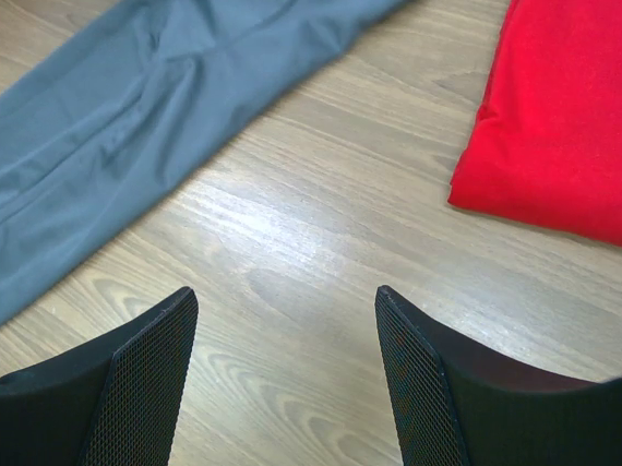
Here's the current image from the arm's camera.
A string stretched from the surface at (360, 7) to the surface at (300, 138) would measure 12.5 centimetres.
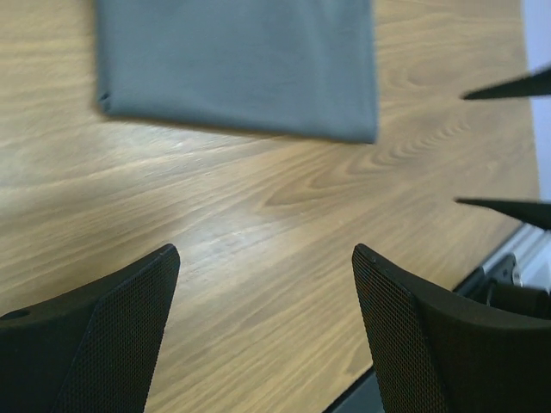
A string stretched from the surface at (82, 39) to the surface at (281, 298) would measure 20.5 centimetres.
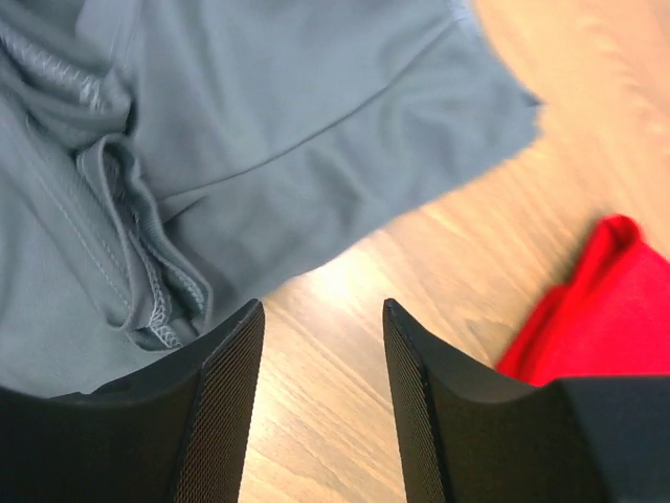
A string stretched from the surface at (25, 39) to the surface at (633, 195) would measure 36.0 centimetres.
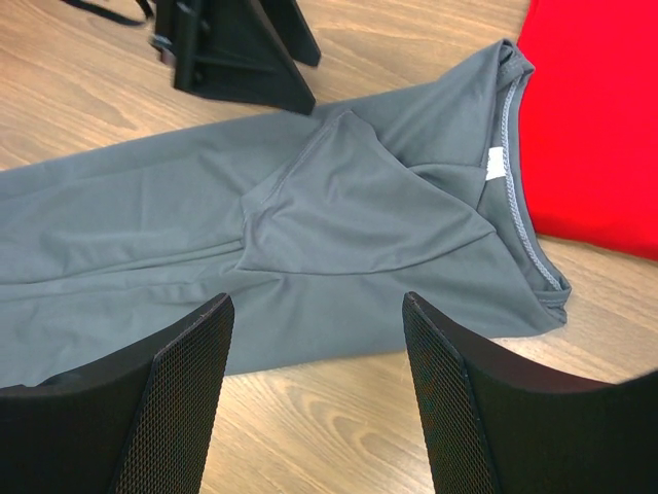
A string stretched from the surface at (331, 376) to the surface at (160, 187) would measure 21.9 centimetres.
